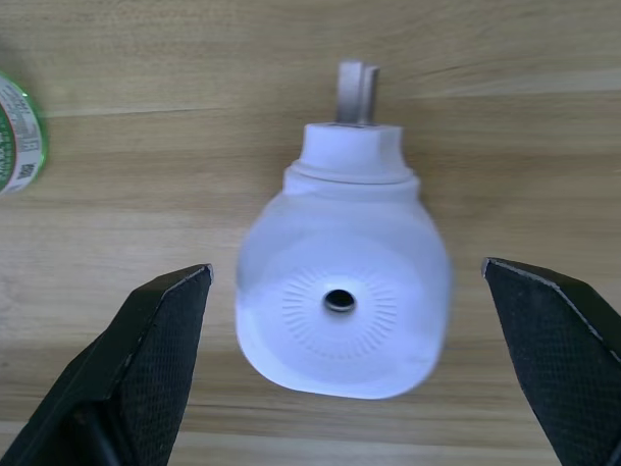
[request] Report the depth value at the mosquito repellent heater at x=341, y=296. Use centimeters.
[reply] approx. 10.0 centimeters
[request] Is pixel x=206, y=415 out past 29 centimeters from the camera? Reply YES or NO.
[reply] NO
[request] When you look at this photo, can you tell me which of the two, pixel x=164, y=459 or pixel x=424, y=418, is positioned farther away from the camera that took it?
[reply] pixel x=424, y=418
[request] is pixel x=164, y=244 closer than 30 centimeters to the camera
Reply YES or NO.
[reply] YES
